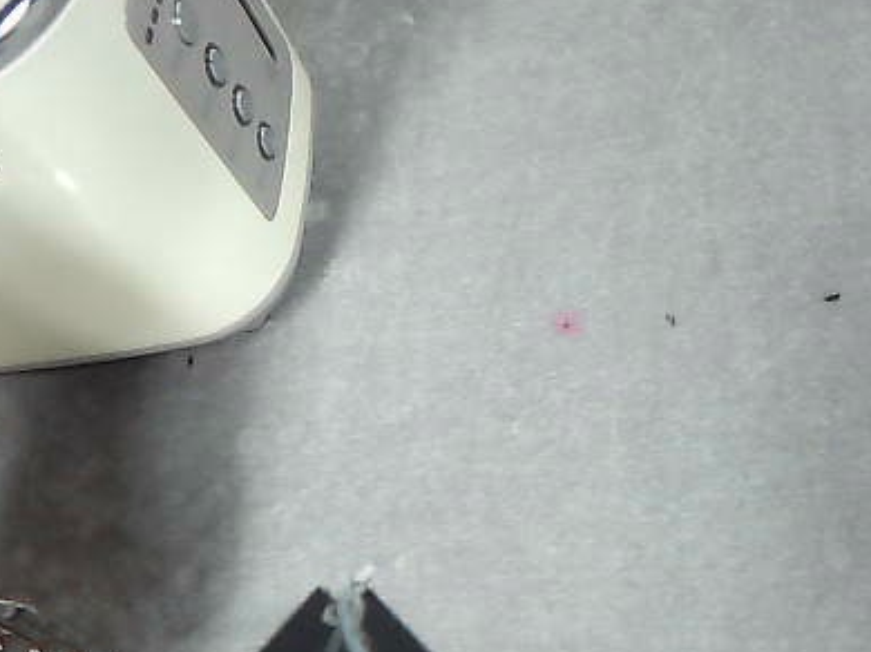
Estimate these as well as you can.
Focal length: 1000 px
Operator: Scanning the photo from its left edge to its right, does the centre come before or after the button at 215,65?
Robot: after
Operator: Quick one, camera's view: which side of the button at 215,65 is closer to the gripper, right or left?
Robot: right
